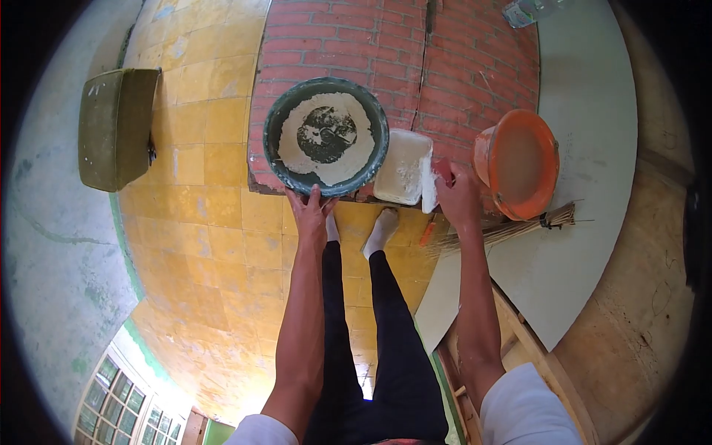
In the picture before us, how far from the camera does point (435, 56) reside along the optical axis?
41.4 cm

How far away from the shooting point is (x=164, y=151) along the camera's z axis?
76.0 centimetres

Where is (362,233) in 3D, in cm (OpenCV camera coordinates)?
(3.8, 0.0, 104.9)

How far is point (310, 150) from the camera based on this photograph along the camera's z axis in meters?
0.496

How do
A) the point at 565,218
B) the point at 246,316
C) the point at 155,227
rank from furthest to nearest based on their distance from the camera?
the point at 246,316 > the point at 155,227 > the point at 565,218

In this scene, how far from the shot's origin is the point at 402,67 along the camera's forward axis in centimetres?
43.0

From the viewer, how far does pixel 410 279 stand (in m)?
1.196

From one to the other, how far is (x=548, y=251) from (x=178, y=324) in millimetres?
2114

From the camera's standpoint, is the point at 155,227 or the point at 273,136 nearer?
the point at 273,136

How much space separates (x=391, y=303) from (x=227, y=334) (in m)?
1.249

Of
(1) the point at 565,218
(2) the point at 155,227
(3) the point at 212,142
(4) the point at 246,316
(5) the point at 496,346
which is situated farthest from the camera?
(4) the point at 246,316

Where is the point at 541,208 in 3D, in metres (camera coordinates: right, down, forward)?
(0.464, -0.063, 0.420)

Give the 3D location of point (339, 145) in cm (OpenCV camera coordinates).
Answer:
(-3.3, -20.3, 49.5)

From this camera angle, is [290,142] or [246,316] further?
[246,316]

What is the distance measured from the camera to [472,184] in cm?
36.0

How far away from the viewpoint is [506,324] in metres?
0.590

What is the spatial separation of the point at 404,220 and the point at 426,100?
24.37 inches

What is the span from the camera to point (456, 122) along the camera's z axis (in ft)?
1.607

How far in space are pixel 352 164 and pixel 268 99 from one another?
261mm

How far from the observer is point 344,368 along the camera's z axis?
499mm

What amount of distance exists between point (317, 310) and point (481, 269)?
0.951 feet

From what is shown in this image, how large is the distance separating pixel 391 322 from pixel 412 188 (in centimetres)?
39.4

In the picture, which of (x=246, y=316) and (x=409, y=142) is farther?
(x=246, y=316)
